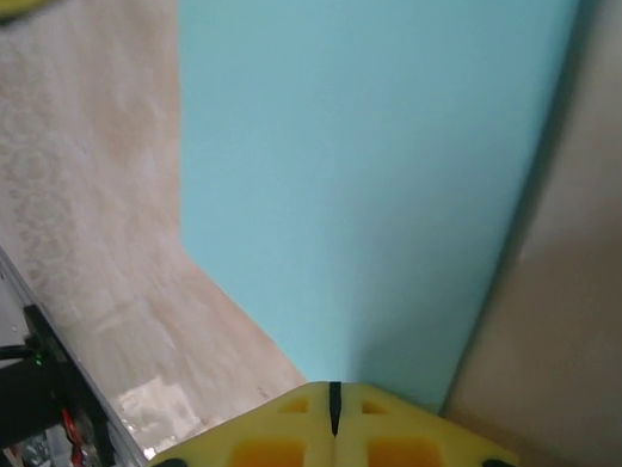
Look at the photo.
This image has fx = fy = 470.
Which one's nearer, point (119, 65) or point (368, 251)? Point (368, 251)
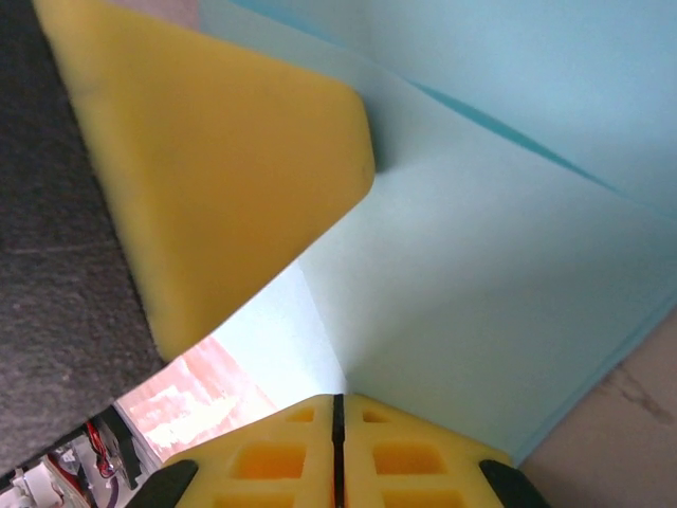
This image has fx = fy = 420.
Which one's nearer, point (293, 60) or point (42, 389)? Point (42, 389)
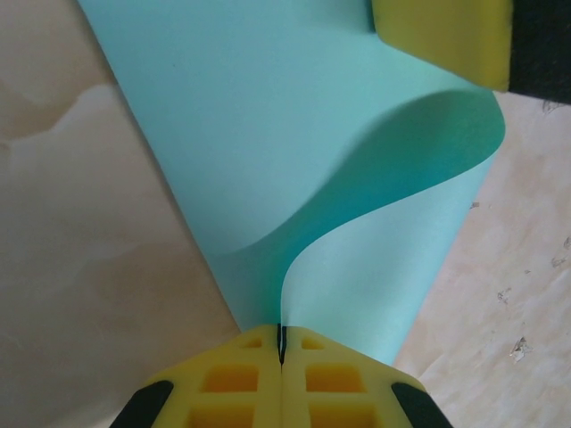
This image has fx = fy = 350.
Which one's nearer, point (434, 199) or point (303, 125)? Point (303, 125)
